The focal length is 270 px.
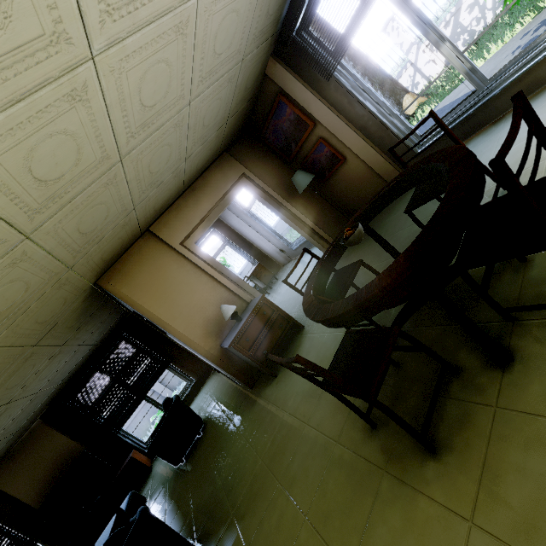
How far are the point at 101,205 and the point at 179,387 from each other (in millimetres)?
12327

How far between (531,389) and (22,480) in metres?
9.03

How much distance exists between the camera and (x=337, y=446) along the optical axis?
201cm

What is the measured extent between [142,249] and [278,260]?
5.42 meters

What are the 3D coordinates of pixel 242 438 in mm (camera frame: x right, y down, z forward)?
(-381, 2076, 3434)

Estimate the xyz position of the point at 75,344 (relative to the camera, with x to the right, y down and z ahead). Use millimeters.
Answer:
(-3643, 1314, 5035)

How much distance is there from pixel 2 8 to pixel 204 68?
6.18 feet

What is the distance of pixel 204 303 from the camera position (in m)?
4.32

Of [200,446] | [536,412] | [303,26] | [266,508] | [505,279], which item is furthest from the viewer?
[200,446]

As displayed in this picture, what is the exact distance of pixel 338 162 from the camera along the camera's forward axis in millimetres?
4793

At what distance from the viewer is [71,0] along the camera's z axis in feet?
4.35

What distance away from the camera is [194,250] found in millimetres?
4457

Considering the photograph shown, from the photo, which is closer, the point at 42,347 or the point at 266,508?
the point at 266,508

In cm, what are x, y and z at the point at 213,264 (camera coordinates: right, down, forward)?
(-98, -15, 451)

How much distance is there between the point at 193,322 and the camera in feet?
13.8

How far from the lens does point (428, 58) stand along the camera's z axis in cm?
870

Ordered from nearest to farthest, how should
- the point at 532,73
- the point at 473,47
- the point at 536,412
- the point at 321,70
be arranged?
the point at 536,412 < the point at 532,73 < the point at 321,70 < the point at 473,47

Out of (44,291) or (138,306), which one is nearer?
(44,291)

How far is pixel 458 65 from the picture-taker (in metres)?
3.03

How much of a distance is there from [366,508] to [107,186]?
10.5ft

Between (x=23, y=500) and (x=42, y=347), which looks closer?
(x=42, y=347)

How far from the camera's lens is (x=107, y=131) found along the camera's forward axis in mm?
2123

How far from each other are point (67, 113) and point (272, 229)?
626 cm
